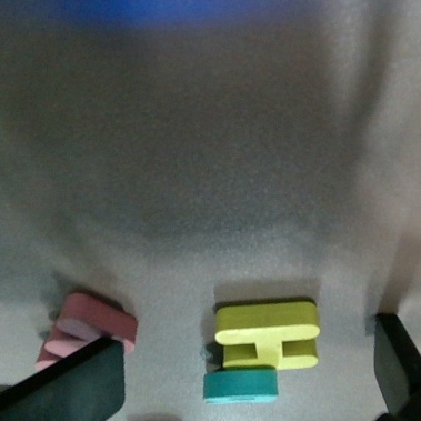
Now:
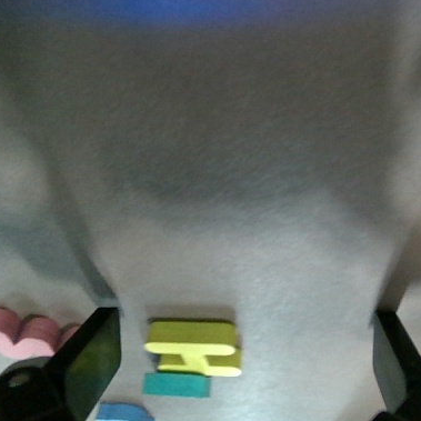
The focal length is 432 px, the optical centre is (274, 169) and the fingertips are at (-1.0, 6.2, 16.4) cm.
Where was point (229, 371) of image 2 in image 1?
[305, 361]
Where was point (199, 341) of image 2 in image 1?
[278, 324]
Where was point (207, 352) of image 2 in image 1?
[285, 338]
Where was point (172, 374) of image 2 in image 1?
[240, 371]
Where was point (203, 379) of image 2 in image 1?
[275, 374]
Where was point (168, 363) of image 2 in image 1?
[235, 358]
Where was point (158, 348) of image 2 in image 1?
[228, 338]
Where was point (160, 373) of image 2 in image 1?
[225, 371]
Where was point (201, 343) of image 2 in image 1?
[280, 326]
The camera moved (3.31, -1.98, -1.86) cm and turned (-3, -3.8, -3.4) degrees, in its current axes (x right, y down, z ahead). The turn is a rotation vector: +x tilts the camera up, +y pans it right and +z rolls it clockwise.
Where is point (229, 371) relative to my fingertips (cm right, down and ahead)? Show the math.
Same point in image 1: (305, 361)
Lens distortion: small
Without the rotation = (305, 361) rotated by (3, 3.8, 3.4) degrees = (322, 338)
Parallax in x = 322 - 229 = 93 px
Pixels from centre = 322 - 274 = 48 px
Depth = (focal length × move right - pixels from centre × move ahead) / parallax = (432 × 3.31 - 48 × (-1.86)) / 93 = (1429.92 - (-89.28)) / 93 = 1519.2 / 93 = 16.3 cm
Right of the camera = (x - centre x) × depth / focal length = (229 - 274) × 16.3 / 432 = -1.7 cm
Down from the camera = (y - centre y) × depth / focal length = (371 - 169) × 16.3 / 432 = 7.6 cm
Offset = (right, down, depth) - fingertips = (-1.7, 7.6, 16.3) - (-1.0, 6.2, 16.4) = (-0.7, 1.4, -0.1) cm
Between the fingers? maybe
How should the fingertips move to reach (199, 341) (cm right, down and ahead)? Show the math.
Same point in image 1: (278, 324)
Lens distortion: small
Without the rotation = (278, 324) rotated by (3, 3.8, 3.4) degrees = (298, 300)
Parallax in x = 298 - 199 = 99 px
Pixels from centre = 298 - 274 = 24 px
Depth = (focal length × move right - pixels from centre × move ahead) / parallax = (432 × 3.31 - 24 × (-1.86)) / 99 = (1429.92 - (-44.64)) / 99 = 1474.56 / 99 = 14.9 cm
Right of the camera = (x - centre x) × depth / focal length = (199 - 274) × 14.9 / 432 = -2.6 cm
Down from the camera = (y - centre y) × depth / focal length = (341 - 169) × 14.9 / 432 = 5.9 cm
Offset = (right, down, depth) - fingertips = (-2.6, 5.9, 14.9) - (-1.0, 6.2, 16.4) = (-1.6, -0.3, -1.5) cm
Between the fingers? yes
